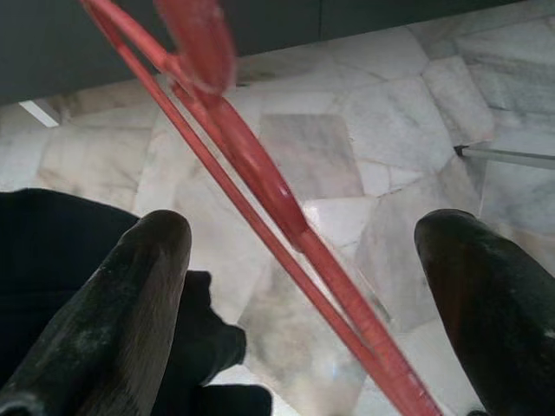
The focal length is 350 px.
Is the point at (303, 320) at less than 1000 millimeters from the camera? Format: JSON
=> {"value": true}
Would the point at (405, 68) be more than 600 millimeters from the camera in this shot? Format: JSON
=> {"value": true}
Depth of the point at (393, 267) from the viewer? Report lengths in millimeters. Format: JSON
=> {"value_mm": 822}
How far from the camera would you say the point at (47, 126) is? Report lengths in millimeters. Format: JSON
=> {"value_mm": 980}
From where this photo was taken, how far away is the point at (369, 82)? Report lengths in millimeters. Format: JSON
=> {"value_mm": 972}
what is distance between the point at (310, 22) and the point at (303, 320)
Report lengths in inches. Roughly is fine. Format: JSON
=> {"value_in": 25}
